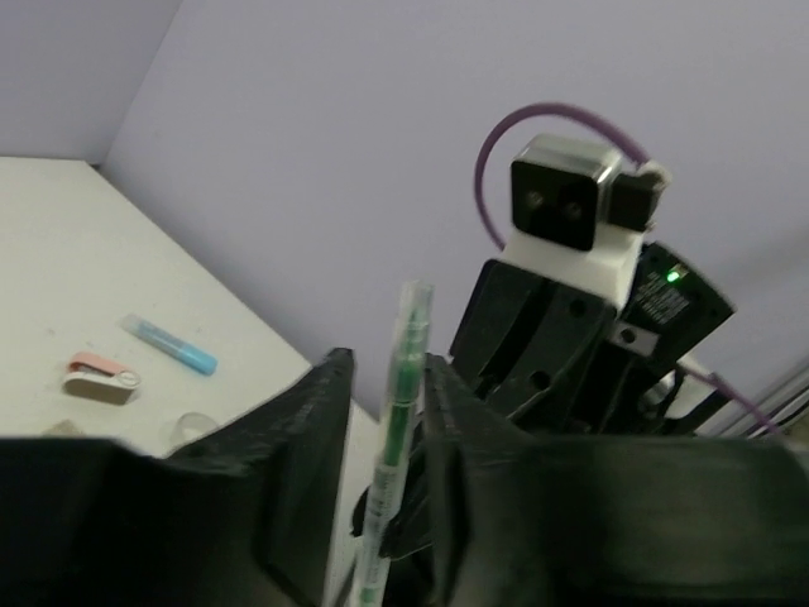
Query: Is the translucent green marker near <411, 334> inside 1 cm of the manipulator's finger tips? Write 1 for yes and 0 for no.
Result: 0
